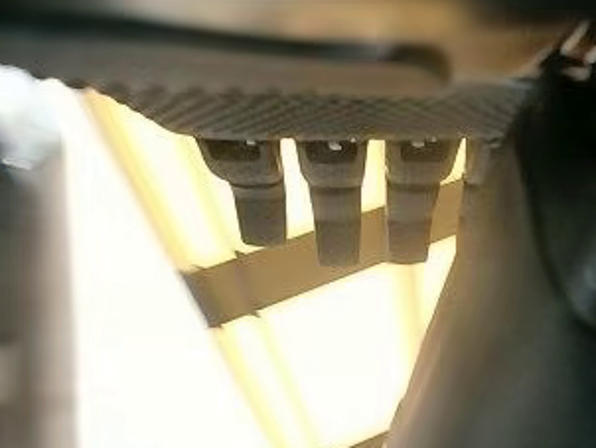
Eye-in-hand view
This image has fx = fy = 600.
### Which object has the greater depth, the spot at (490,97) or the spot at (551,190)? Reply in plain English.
I think the spot at (490,97).

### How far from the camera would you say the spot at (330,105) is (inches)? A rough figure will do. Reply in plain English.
The camera is 3in from the spot at (330,105).

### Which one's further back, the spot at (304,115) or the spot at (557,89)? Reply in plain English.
I think the spot at (304,115).

